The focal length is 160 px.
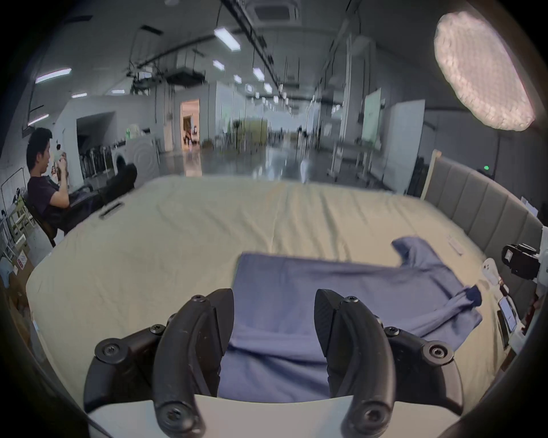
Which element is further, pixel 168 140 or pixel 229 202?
pixel 168 140

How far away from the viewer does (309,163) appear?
403.5 centimetres

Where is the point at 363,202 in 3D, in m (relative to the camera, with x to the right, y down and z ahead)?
(0.444, -0.084, 0.729)

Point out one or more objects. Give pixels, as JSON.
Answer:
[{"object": "seated person", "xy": [44, 190]}]

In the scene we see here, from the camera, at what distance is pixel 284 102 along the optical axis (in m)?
5.69

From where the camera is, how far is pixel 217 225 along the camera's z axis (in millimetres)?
486

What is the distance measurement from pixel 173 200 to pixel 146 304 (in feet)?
1.68

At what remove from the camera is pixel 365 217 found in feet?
1.94

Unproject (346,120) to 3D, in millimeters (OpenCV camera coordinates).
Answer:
(2465, -3369, 4512)

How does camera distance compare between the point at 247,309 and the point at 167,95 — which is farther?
the point at 167,95

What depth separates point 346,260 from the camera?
0.38 meters

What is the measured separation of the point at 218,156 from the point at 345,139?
13.950 feet

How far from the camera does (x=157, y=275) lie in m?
0.30

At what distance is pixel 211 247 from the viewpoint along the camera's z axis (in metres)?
0.40

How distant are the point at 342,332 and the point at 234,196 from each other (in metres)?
0.68

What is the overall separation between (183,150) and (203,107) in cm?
202.9

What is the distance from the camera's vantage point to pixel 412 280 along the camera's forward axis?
310mm

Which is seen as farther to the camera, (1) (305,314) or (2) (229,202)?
(2) (229,202)
